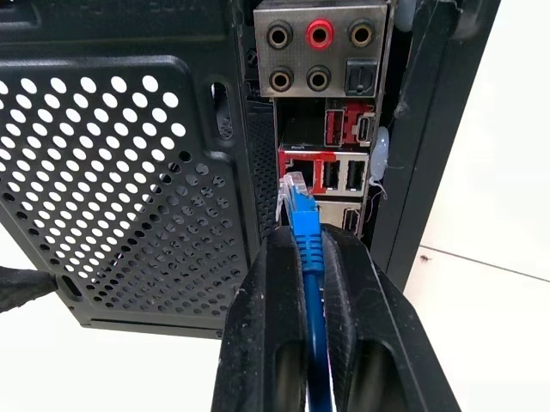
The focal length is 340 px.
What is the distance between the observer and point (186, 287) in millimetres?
179

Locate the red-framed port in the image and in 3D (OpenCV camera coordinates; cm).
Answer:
(296, 164), at (1.0, -1.6, 12.8)

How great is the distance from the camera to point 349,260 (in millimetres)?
71

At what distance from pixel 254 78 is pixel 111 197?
3.11 inches

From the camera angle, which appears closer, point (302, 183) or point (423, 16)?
point (423, 16)

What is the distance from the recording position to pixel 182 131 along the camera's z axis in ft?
0.385

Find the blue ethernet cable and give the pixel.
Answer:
(307, 236)

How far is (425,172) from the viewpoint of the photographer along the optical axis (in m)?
0.121

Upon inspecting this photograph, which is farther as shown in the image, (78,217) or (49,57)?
(78,217)

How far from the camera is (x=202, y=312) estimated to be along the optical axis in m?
0.190

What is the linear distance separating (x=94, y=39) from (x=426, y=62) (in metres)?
0.099

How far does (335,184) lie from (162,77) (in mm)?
72

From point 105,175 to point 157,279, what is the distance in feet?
0.219

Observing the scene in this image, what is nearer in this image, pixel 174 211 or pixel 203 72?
pixel 203 72

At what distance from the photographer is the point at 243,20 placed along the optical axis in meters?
0.100

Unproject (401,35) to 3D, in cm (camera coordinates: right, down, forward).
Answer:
(3.9, -5.0, 9.9)

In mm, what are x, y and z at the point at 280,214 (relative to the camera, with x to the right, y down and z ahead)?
(4, 3, 128)

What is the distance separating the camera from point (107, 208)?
0.479 feet

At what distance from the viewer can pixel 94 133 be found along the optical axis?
121 millimetres
